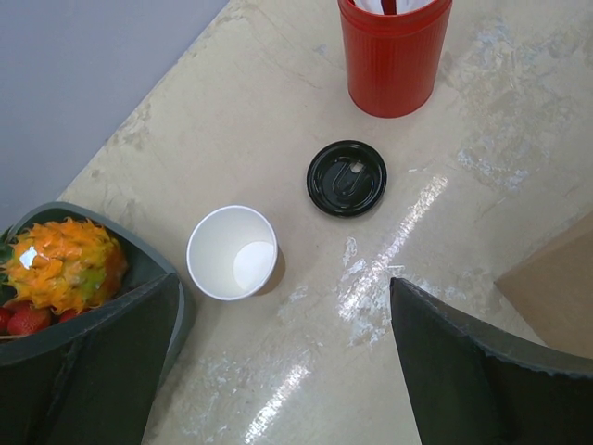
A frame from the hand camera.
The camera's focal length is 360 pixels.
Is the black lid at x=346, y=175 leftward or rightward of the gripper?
right
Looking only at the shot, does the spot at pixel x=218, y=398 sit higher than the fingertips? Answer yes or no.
no
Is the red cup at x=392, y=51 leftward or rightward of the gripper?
right
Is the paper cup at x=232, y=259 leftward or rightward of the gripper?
left
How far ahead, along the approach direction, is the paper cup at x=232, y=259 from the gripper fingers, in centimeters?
16.6
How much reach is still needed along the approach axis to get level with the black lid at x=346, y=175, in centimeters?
24.2
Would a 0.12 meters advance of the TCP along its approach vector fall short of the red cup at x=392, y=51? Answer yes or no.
yes
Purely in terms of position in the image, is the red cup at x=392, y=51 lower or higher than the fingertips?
higher
